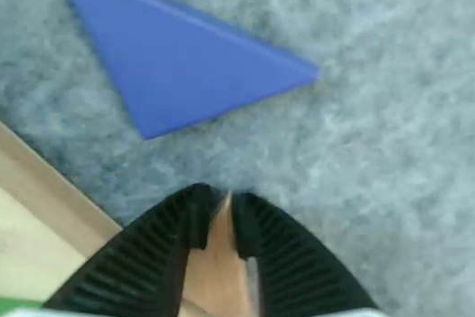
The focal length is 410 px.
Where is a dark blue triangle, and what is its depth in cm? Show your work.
Pixel: (182, 68)
Edges: (136, 122), (187, 7)
Size in pixels = √((187 − 136)² + (122 − 7)²) = 126 px
True size ≈ 3.1 cm
Depth = focal length × true size / size in pixels = 410 × 3.1 / 126 = 10.1 cm
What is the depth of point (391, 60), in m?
0.10
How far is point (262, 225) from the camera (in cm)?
10.2
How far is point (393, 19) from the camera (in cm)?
9.5
